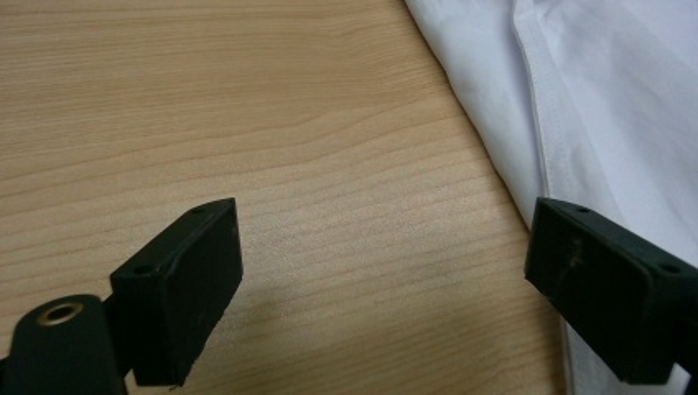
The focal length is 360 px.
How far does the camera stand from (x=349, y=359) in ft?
0.344

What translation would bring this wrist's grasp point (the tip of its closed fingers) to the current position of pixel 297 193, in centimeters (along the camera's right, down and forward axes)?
(-2.9, -0.9, 1.7)

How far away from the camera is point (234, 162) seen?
13.5 centimetres

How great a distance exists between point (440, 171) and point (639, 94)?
97 mm

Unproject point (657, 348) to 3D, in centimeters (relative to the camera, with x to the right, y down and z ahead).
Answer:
(5.5, 2.7, 6.4)

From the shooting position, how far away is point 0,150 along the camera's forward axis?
0.132 m

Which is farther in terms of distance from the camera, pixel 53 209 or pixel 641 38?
pixel 641 38

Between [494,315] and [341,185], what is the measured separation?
0.221ft

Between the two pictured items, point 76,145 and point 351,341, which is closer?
point 351,341

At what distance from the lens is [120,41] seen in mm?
163

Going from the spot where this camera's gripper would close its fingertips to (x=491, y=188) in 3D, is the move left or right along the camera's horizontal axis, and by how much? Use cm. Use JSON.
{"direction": "right", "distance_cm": 4.4}

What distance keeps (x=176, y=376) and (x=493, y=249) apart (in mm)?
101

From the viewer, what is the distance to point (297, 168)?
5.33 inches

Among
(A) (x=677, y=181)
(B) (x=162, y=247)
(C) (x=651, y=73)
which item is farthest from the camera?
(C) (x=651, y=73)

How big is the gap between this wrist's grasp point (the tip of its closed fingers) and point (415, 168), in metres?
0.035

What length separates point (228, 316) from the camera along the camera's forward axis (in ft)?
0.357

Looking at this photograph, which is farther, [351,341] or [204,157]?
[204,157]

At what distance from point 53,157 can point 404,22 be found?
164 mm

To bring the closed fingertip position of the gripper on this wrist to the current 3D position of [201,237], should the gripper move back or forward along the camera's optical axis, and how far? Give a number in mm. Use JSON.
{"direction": "back", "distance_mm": 38}

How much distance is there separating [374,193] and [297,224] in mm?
30

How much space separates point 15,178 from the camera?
12.8cm

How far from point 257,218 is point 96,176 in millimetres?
63

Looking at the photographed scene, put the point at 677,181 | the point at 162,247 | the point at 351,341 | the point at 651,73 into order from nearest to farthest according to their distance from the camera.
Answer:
the point at 162,247
the point at 351,341
the point at 677,181
the point at 651,73

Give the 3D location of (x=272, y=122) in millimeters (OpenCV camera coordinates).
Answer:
(-31, -31, 145)

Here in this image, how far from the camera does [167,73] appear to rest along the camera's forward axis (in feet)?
0.511

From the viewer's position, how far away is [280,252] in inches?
4.70

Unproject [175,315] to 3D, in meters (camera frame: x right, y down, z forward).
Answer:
(-0.032, 0.022, 0.066)
